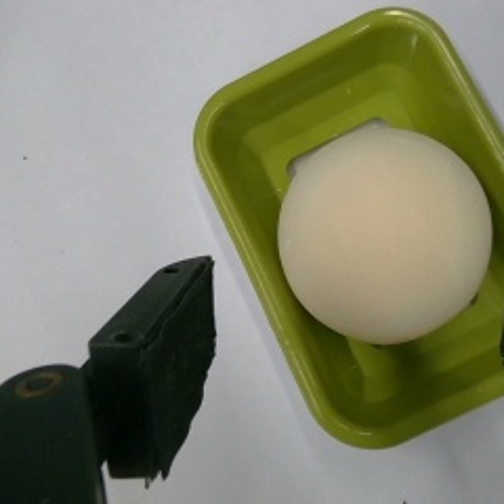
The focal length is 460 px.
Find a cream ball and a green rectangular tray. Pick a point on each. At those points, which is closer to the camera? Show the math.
Cream ball: at (385, 248), depth ≈ 13.2 cm
Green rectangular tray: at (244, 127), depth ≈ 16.6 cm
Depths: 13.2 < 16.6
Answer: cream ball
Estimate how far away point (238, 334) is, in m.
0.181
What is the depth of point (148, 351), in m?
0.065
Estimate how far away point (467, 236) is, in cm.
13.1
